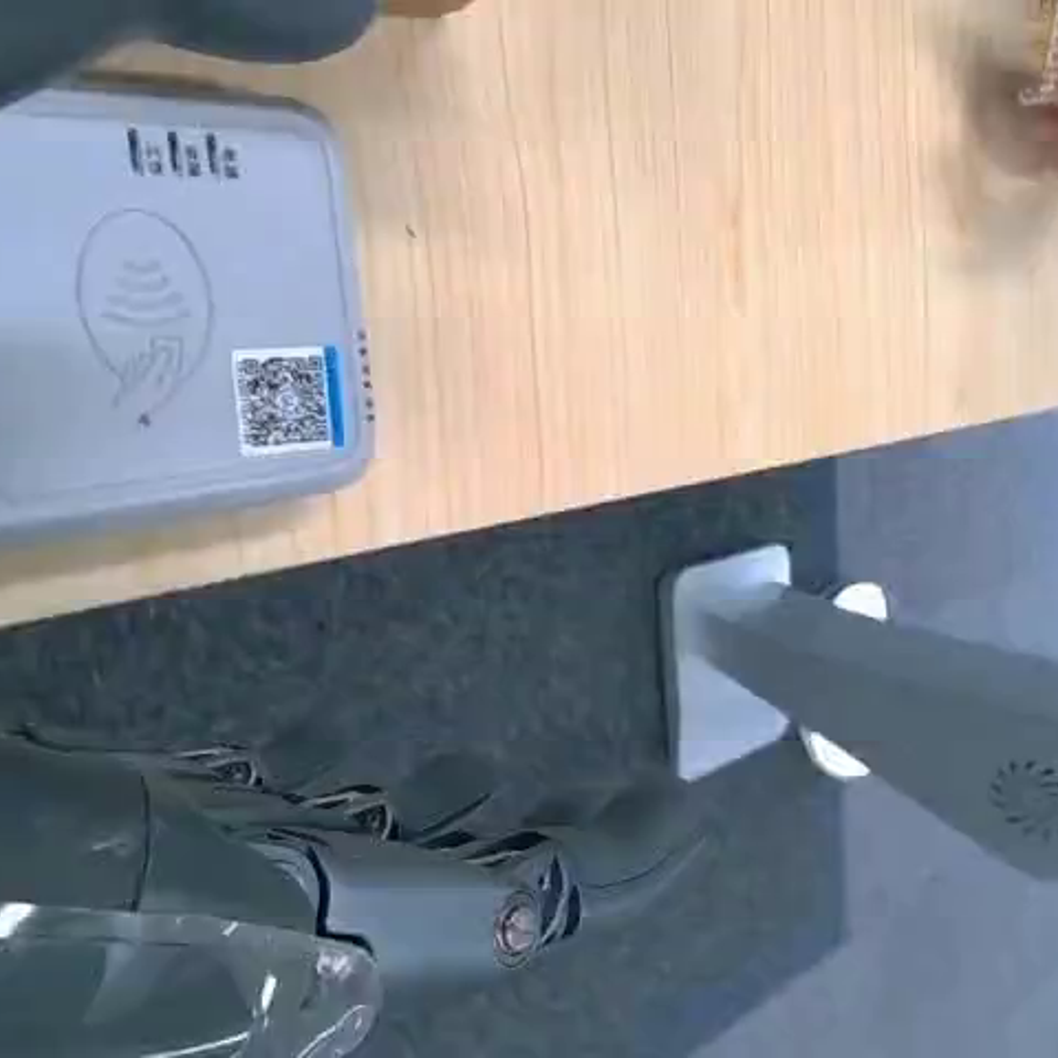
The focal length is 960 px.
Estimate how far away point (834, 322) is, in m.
0.368
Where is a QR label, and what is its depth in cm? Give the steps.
Location: (281, 375)
Edges: (281, 350), (290, 451)
Span in the image = sqrt((290 - 281)^2 + (451 - 350)^2) = 101 px
Actual span ≈ 2.1 cm
Depth = focal length * actual span / span in the image = 960 * 2.1 / 101 = 20.0 cm
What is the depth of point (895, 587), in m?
1.826
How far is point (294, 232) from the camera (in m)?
0.203
